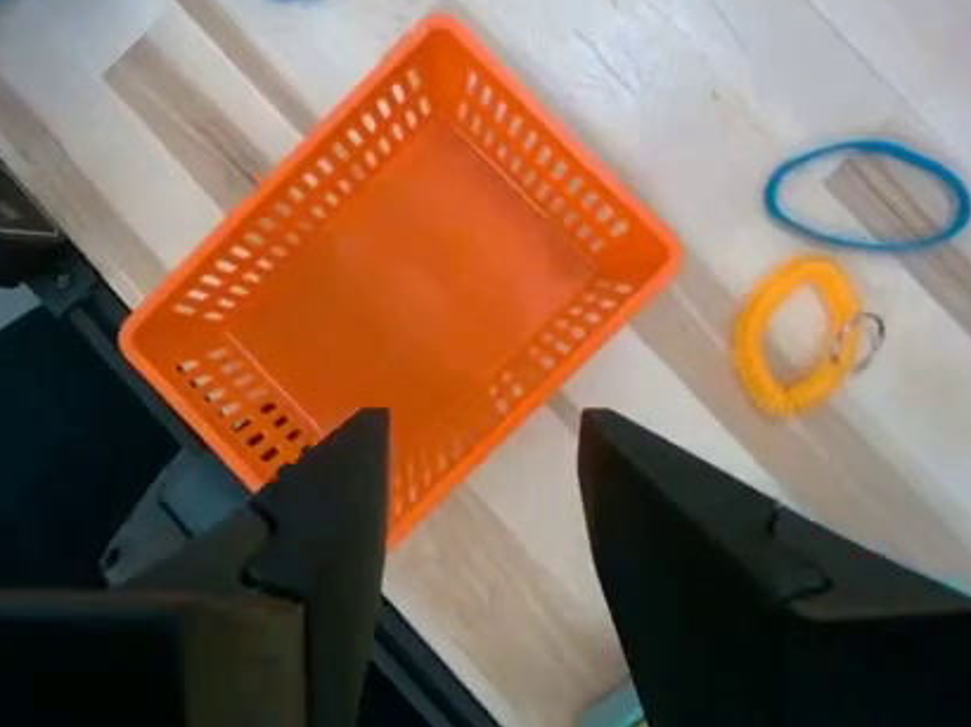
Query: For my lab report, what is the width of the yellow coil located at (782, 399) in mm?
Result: 51 millimeters
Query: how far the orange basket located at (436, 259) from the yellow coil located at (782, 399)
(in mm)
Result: 140 millimeters
